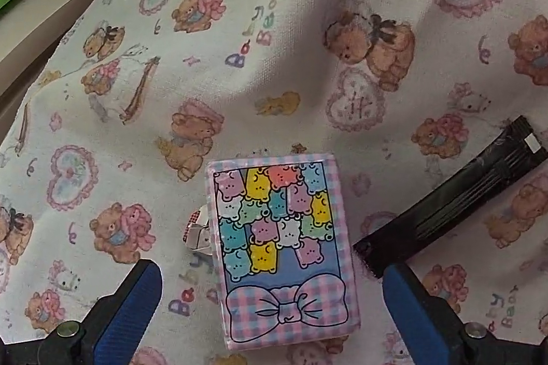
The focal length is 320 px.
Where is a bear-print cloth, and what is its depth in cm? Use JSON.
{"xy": [325, 12], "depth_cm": 10.7}
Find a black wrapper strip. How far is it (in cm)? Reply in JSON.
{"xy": [454, 204], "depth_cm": 12.1}
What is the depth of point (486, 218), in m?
0.128
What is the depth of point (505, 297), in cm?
14.4
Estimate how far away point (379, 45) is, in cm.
11.0
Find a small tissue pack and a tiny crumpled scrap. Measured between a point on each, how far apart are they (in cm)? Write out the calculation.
Small tissue pack: pixel (283, 246), depth ≈ 11.4 cm
Tiny crumpled scrap: pixel (198, 233), depth ≈ 14.2 cm
Gap across the image ≈ 3.8 cm
Depth gap = 14.2 - 11.4 = 2.8 cm
Straight-line distance = √(gap across the image² + depth gap²) = √(3.8² + 2.8²) = 4.7 cm
